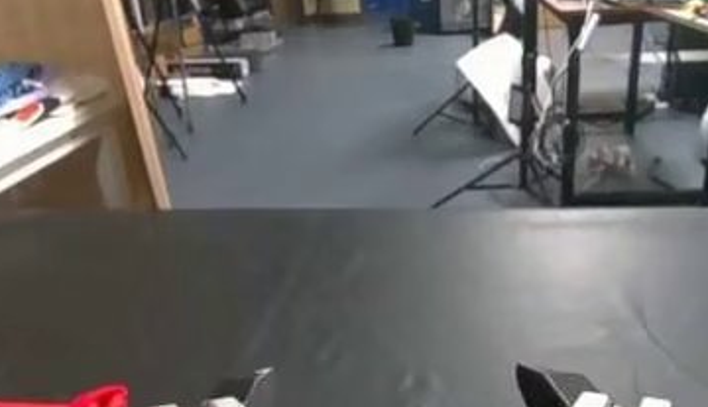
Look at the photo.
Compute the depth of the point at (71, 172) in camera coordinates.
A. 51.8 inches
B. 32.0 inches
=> A
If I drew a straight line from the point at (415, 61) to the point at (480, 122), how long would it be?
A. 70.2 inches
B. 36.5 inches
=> A
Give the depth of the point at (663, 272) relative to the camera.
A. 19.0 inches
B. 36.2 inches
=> A
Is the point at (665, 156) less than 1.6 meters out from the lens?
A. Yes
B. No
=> B
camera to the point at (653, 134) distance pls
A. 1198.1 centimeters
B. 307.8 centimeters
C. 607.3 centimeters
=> B
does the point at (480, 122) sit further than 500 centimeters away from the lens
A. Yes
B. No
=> B
